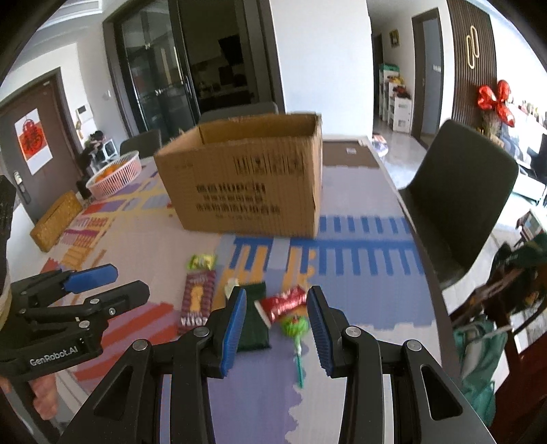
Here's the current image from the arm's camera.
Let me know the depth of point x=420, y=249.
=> Approximately 258 millimetres.
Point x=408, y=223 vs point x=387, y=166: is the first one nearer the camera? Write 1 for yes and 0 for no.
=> 1
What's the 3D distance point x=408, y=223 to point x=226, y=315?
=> Around 323 millimetres, point to point.
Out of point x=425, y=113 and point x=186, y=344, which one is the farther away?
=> Point x=425, y=113 is deeper.
